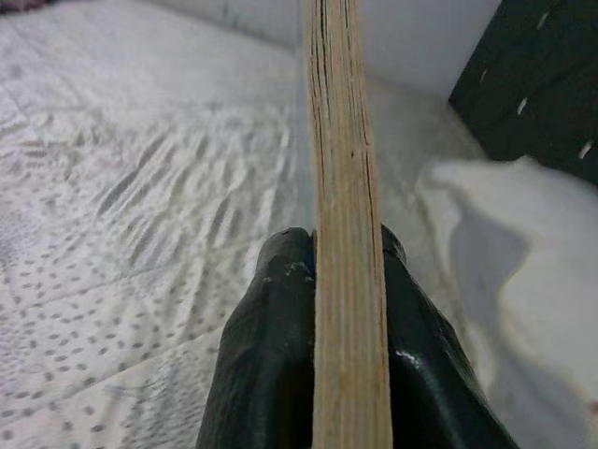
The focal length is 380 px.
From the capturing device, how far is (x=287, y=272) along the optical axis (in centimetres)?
6.8

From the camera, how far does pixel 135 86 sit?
2.536 feet

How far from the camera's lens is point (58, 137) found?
0.58 m

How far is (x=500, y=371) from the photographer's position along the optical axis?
0.42 meters

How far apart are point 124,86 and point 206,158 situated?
27.7 cm

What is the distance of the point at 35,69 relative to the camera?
70.9 cm

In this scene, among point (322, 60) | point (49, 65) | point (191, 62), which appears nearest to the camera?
point (322, 60)

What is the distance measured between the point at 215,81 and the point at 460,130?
0.75 metres

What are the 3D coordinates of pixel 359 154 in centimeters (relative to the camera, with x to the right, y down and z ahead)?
(1.1, -1.3, 7.1)

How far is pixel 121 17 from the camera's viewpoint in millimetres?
1060

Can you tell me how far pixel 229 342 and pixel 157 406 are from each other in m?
0.32

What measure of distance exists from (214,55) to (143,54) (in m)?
0.20

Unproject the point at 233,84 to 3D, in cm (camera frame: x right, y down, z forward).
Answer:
(-16.5, -33.9, 92.4)

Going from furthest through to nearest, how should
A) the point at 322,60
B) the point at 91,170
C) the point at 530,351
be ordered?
the point at 91,170
the point at 530,351
the point at 322,60

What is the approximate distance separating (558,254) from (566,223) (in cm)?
6.7

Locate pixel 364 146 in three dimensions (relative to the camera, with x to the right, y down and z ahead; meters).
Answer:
(0.012, -0.015, 0.073)

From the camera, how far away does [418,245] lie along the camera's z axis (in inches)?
25.50

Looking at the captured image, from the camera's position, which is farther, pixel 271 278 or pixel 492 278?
pixel 492 278

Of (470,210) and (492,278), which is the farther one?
(470,210)

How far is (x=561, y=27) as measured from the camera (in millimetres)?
893

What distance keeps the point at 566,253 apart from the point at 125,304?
0.51 m

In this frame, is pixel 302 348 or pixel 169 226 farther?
pixel 169 226

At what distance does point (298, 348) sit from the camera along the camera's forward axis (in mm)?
60
